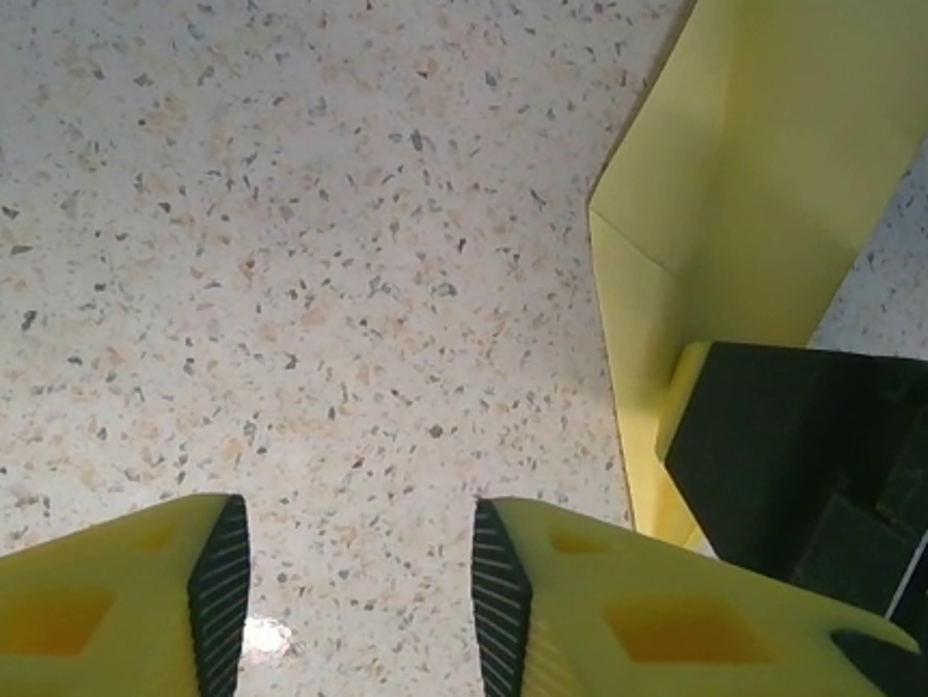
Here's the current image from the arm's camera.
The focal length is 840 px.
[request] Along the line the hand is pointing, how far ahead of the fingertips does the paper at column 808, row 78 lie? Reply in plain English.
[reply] The paper at column 808, row 78 lies ahead of the gripper tips, along the gripper axis, by 170 mm.
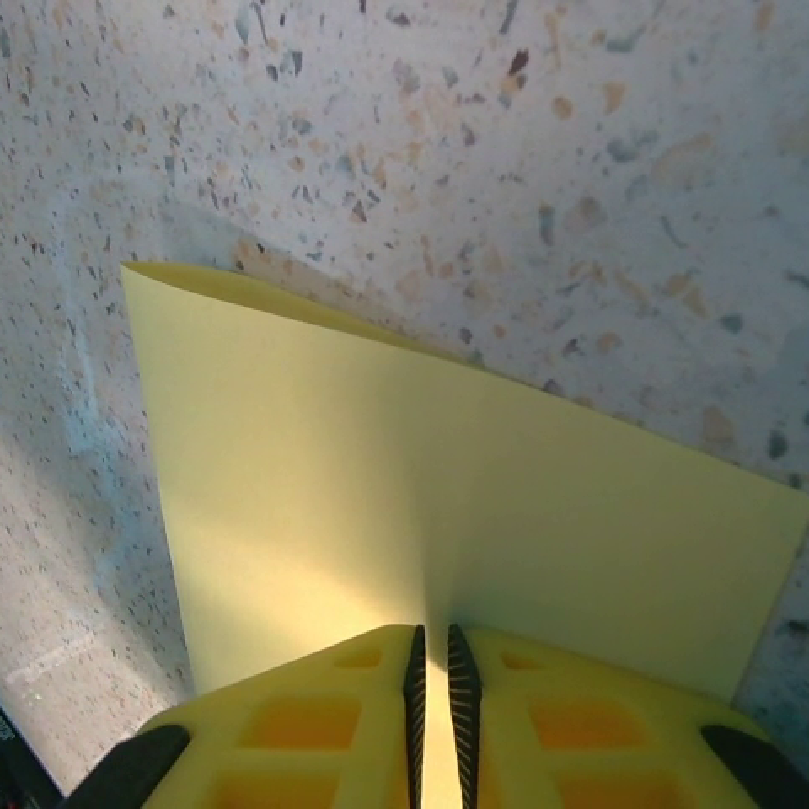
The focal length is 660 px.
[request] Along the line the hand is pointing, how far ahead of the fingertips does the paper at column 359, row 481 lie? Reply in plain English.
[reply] The paper at column 359, row 481 lies ahead of the gripper tips, along the gripper axis, by 9 mm.
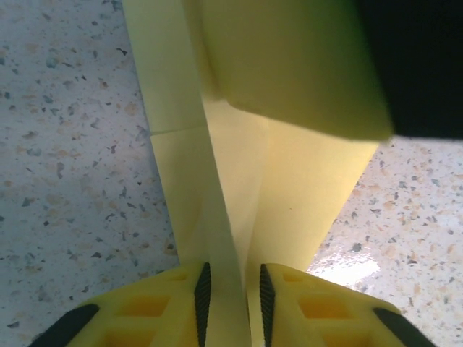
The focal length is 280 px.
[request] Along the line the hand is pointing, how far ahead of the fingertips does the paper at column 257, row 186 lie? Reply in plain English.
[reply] The paper at column 257, row 186 lies ahead of the gripper tips, along the gripper axis, by 18 mm.
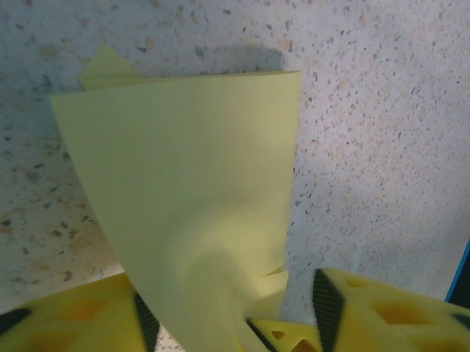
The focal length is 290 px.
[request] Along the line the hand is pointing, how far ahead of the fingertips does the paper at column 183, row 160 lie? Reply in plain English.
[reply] The paper at column 183, row 160 lies ahead of the gripper tips, along the gripper axis, by 28 mm.
